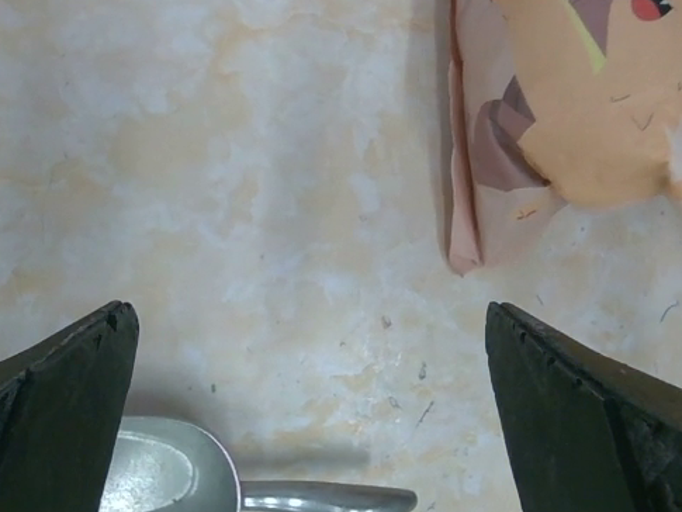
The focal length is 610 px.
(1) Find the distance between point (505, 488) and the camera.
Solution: 38.6 centimeters.
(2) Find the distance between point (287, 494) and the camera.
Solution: 31.0 centimeters.
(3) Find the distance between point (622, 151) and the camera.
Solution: 30.2 centimeters.
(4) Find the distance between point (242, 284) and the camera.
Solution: 33.3 centimeters.
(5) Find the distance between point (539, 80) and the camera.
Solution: 31.3 centimeters.
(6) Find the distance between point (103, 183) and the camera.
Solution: 31.0 centimeters.
